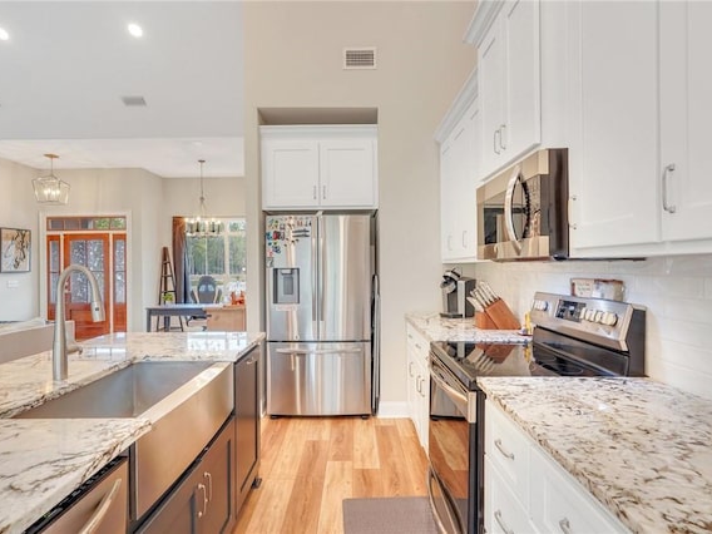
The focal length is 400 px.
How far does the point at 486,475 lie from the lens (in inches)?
54.7

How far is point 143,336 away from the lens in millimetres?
2301

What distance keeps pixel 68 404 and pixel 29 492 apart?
0.82 meters

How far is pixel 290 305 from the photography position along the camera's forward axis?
11.2ft

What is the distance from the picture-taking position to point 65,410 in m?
1.38

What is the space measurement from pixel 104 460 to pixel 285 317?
2.55 metres

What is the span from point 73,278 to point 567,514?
8498mm

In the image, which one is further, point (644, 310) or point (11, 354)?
point (11, 354)

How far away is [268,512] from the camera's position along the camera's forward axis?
2.15 m

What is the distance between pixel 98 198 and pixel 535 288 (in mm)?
7424

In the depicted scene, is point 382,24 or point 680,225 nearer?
point 680,225

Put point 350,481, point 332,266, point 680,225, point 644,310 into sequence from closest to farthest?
1. point 680,225
2. point 644,310
3. point 350,481
4. point 332,266

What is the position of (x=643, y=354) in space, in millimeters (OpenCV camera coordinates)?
(1018, 308, 1439)

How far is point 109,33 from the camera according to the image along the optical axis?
4.18 m

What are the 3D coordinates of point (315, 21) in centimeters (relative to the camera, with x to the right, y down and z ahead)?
(-34, -207, 340)

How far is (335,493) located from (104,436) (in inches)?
68.6

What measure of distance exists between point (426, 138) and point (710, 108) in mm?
2791

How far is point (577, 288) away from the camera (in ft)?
5.95

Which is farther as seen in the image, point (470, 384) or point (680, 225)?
point (470, 384)

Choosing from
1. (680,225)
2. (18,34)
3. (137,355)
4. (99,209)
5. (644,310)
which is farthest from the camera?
(99,209)

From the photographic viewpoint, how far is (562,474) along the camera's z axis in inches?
35.3

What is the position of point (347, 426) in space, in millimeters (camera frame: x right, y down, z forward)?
(-67, 1299, 3283)

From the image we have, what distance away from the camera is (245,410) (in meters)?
2.06
